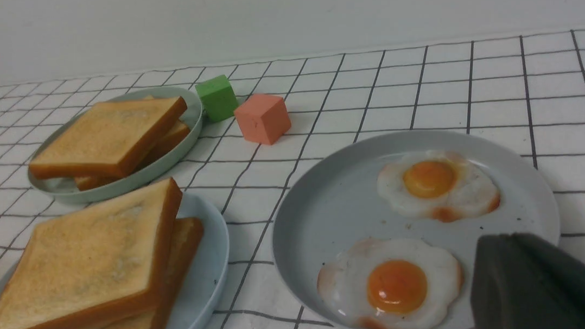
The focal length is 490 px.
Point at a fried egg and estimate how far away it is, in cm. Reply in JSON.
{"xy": [390, 283], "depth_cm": 29.6}
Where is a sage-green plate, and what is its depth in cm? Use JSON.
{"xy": [57, 188], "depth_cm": 48.5}
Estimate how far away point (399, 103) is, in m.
0.47
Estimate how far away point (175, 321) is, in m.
0.33
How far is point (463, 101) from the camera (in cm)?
45.2
